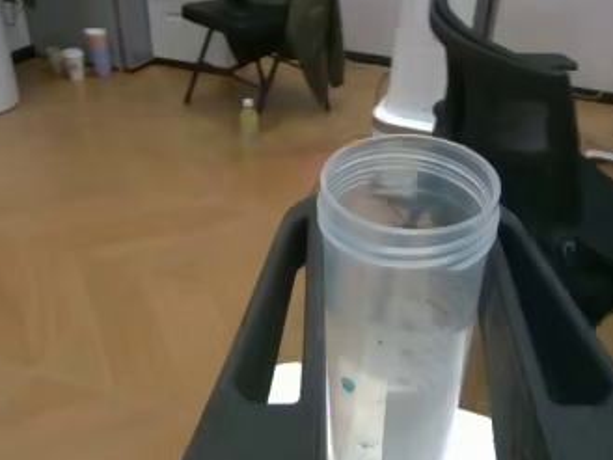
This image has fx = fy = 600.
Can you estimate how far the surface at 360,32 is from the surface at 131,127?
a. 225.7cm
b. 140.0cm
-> b
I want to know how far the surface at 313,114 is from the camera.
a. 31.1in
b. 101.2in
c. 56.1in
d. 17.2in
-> b
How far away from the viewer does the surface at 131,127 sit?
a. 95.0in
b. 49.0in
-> a
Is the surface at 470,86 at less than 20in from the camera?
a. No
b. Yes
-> a
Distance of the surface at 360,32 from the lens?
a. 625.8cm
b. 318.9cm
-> b
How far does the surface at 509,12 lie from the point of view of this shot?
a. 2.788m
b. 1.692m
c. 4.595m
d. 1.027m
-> a
